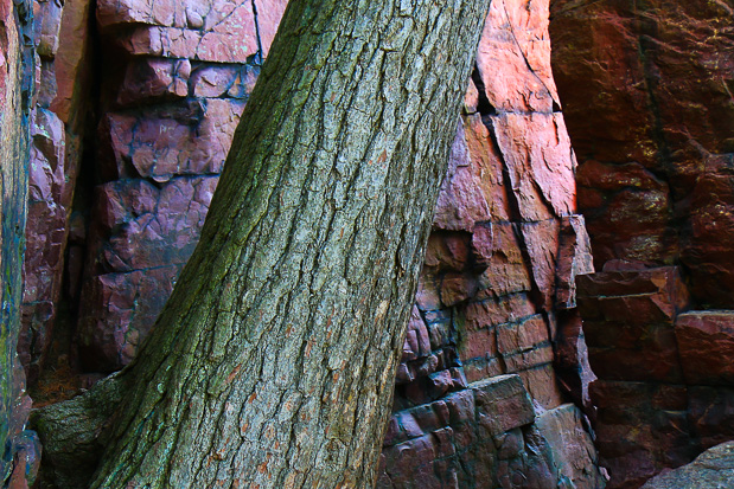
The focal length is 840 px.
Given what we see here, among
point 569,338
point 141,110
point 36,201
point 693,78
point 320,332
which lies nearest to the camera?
point 320,332

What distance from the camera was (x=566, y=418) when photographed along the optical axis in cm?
798

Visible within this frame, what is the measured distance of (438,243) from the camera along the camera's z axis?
727 cm

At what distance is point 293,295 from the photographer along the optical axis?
2.10 m

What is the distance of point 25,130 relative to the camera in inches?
88.7

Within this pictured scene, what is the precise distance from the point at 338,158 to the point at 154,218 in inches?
138

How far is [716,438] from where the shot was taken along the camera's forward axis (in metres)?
3.72

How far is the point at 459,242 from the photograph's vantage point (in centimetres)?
738

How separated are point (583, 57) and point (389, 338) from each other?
236 centimetres

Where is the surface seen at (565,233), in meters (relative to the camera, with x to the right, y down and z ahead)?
(2.02, -0.11, 8.54)

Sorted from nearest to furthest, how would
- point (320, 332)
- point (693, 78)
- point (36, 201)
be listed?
point (320, 332), point (693, 78), point (36, 201)

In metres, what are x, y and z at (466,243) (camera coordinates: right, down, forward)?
(0.88, -0.01, 7.42)

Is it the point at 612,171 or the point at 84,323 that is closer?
the point at 612,171

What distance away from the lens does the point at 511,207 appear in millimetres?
8012

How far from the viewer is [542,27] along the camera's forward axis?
921 centimetres

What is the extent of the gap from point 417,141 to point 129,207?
3528 mm

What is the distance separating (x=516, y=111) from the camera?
8311mm

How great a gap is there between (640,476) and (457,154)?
13.3ft

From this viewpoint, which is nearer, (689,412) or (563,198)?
(689,412)

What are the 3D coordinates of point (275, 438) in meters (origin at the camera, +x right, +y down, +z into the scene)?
(-0.22, 0.47, 2.04)

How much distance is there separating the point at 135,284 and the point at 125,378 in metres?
3.00

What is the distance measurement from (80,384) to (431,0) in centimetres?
354
